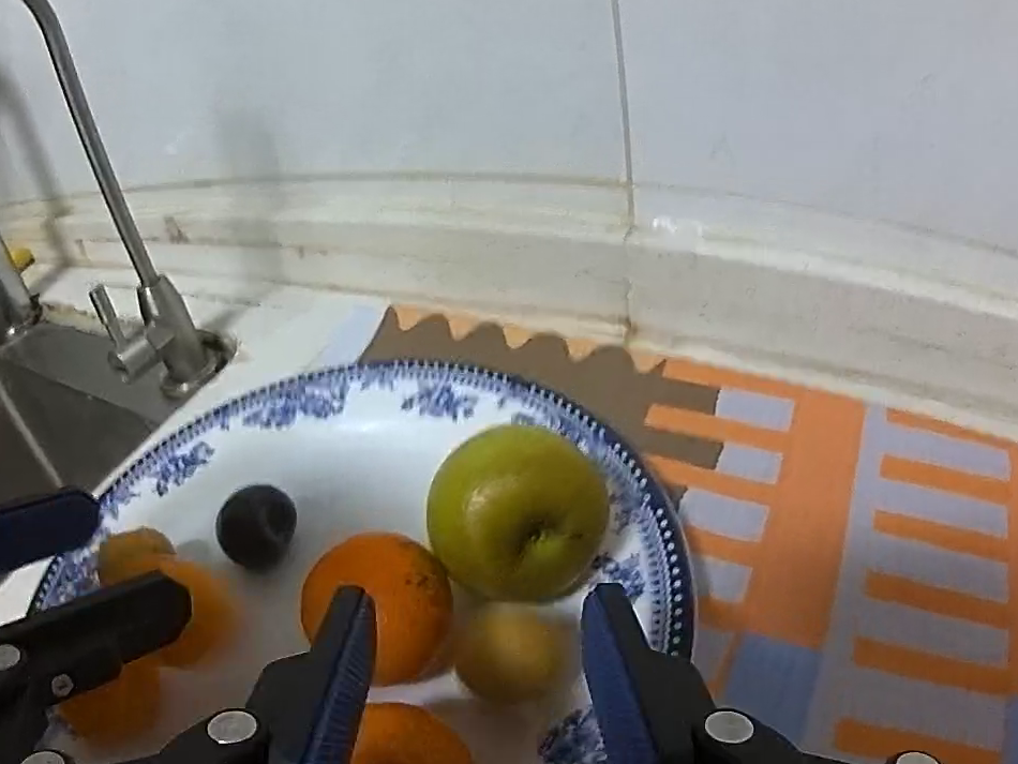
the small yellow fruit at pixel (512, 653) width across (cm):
3
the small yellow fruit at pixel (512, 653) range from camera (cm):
15
